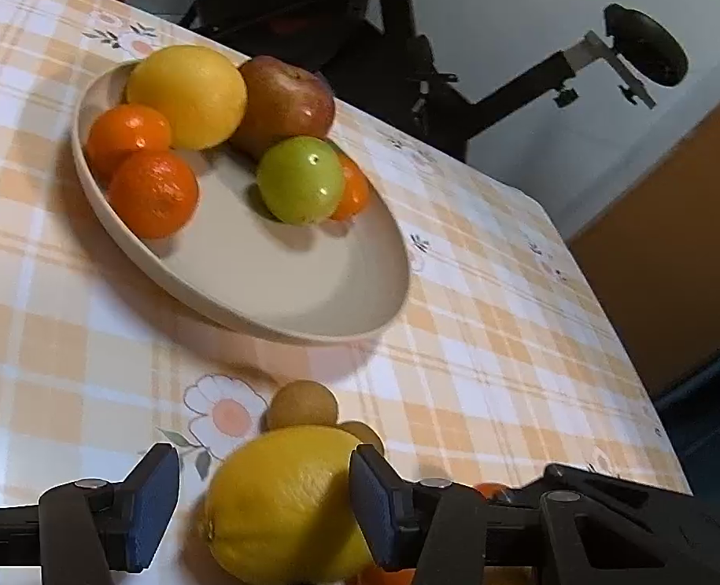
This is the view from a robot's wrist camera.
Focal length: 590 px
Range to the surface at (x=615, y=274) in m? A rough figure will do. 0.94 m
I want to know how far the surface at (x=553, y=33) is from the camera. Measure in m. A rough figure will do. 1.34 m
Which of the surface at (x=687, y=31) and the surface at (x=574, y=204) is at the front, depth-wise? the surface at (x=687, y=31)
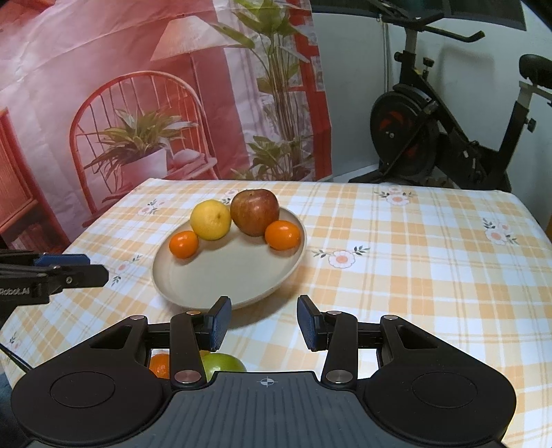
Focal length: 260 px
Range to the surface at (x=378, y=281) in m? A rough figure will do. 0.25 m
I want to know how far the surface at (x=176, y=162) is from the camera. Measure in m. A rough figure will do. 0.72 m
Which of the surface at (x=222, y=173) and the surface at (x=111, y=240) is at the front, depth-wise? the surface at (x=111, y=240)
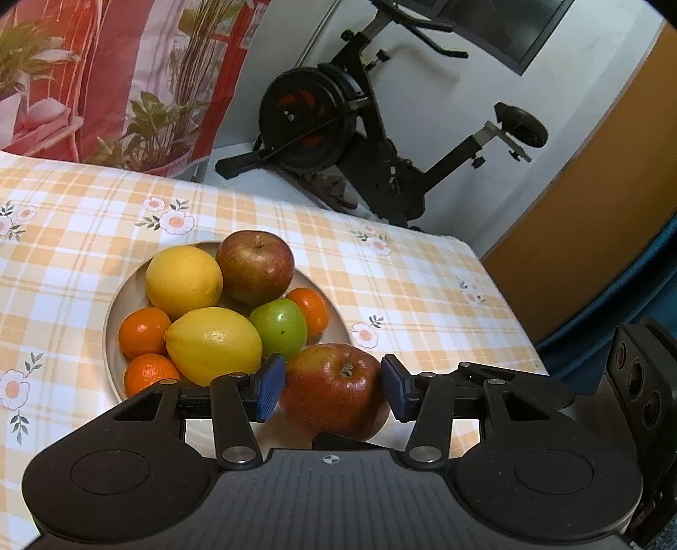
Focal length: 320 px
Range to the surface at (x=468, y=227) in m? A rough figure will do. 1.35 m
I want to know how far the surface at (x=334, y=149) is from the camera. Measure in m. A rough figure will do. 1.19 m
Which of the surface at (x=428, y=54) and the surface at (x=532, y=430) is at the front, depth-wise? the surface at (x=532, y=430)
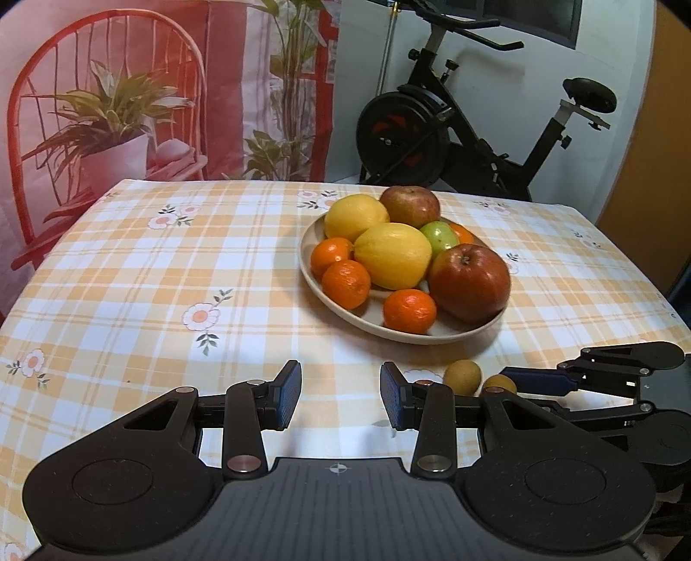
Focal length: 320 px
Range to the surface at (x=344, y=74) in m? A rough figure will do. 1.25 m
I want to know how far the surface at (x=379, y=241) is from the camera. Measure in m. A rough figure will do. 0.25 m
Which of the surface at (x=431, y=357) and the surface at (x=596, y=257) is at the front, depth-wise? the surface at (x=431, y=357)
